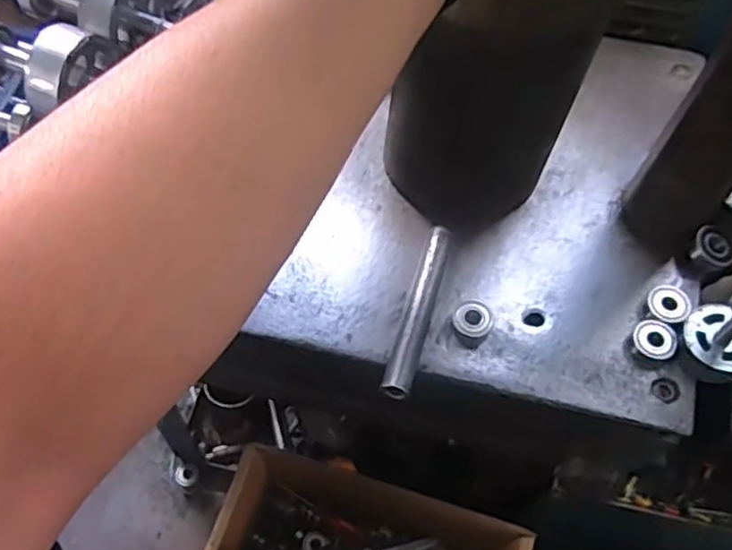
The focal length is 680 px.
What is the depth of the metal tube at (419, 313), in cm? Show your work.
Edge pixels: (444, 229), (391, 399)
True size ≈ 13.0 cm
Size in the image = √((444 - 391)² + (399 - 229)²) = 178 px
Distance = focal length × true size / size in the image = 680 × 13.0 / 178 = 49.7 cm
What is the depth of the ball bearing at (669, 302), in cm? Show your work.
Edge pixels: (645, 304), (694, 304)
True size ≈ 3.6 cm
Size in the image = 694 - 645 = 49 px
Distance = focal length × true size / size in the image = 680 × 3.6 / 49 = 50.0 cm
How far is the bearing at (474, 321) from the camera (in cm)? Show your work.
Edge pixels: (472, 300), (472, 348)
True size ≈ 3.5 cm
Size in the image = 348 - 300 = 48 px
Distance = focal length × true size / size in the image = 680 × 3.5 / 48 = 49.6 cm
